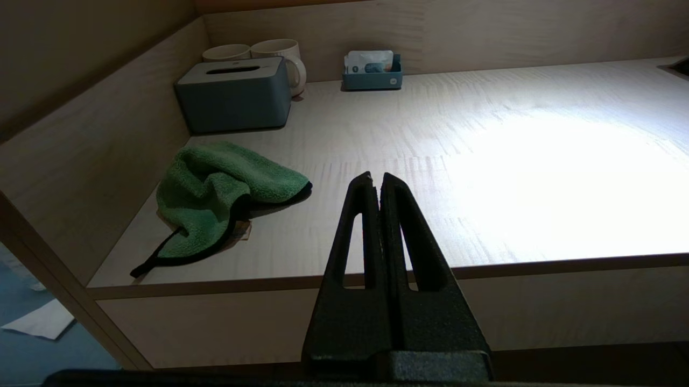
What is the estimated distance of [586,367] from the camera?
43.5 cm

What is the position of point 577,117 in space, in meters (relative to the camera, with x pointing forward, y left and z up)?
(0.550, -0.369, 0.126)

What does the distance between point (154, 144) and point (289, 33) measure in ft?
1.17

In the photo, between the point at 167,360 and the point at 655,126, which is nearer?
the point at 167,360

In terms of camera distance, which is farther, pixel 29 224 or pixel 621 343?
pixel 621 343

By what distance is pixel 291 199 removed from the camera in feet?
1.42

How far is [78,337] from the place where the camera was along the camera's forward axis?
1.815ft

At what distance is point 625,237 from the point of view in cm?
35.0

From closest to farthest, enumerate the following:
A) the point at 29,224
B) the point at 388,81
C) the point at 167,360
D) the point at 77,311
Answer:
the point at 29,224, the point at 77,311, the point at 167,360, the point at 388,81

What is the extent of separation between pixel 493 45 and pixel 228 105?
53.7 cm

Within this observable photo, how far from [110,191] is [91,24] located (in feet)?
0.63

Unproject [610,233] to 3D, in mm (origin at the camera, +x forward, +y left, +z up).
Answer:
(356, -274, -38)

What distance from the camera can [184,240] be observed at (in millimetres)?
373

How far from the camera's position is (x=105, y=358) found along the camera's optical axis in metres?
0.53

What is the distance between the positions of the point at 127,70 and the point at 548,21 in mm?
739

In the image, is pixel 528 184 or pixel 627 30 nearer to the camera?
pixel 528 184

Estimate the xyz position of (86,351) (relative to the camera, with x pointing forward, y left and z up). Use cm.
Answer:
(53.6, 40.4, -24.1)

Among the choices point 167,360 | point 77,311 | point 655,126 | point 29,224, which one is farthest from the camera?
point 655,126

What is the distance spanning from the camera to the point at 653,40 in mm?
705

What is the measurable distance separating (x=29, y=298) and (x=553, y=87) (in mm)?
1033

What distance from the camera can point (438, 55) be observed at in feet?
2.35

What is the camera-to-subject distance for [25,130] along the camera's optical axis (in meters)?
0.29

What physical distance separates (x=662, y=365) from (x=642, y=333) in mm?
77
